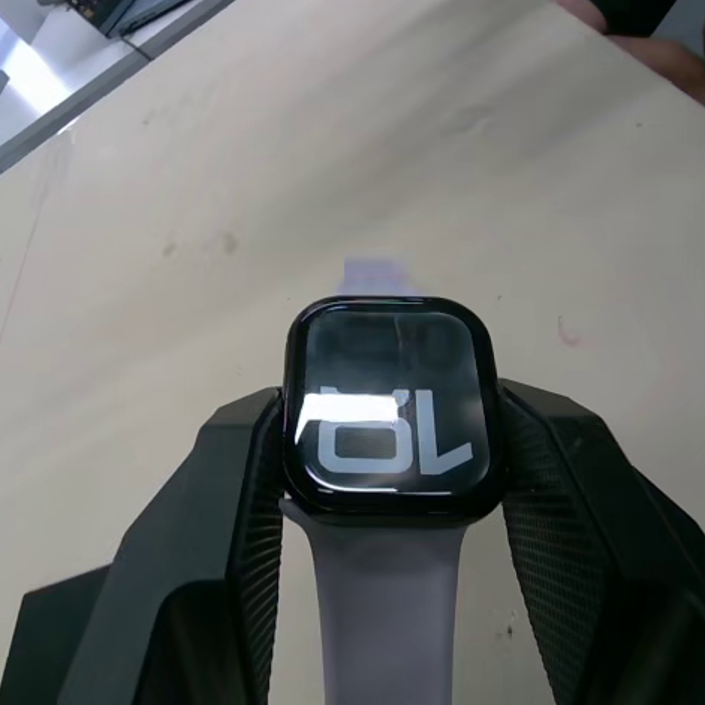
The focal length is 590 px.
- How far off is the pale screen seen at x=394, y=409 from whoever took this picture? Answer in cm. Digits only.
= 8.8
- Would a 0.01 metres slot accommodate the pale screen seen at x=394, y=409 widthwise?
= Nope
